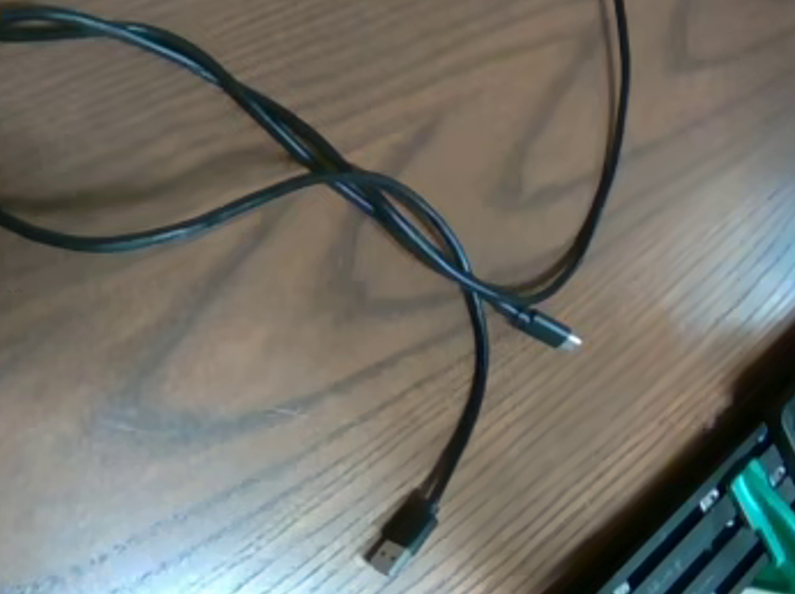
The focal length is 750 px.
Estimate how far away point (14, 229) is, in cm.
24.6
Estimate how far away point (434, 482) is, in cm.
31.3
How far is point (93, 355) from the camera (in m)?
0.257
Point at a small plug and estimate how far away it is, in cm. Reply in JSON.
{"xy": [409, 526], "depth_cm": 30.4}
